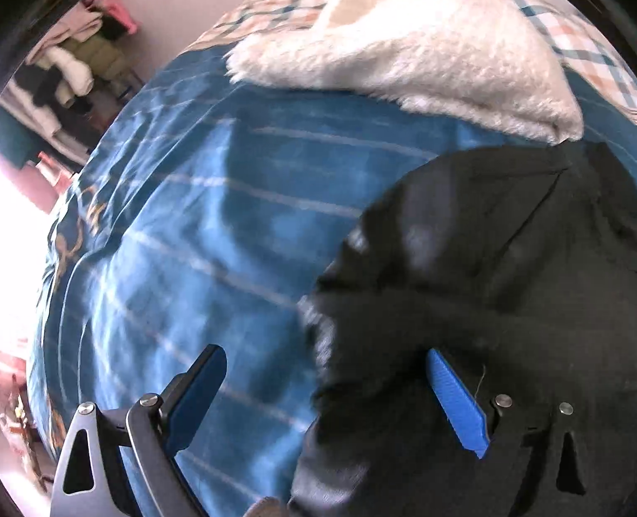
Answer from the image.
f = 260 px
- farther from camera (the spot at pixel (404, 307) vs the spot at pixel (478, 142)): The spot at pixel (478, 142).
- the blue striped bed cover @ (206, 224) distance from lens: 18.7 cm.
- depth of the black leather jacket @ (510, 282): 11.1 cm.
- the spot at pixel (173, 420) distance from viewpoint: 5.8 cm.
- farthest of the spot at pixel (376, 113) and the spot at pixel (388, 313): The spot at pixel (376, 113).
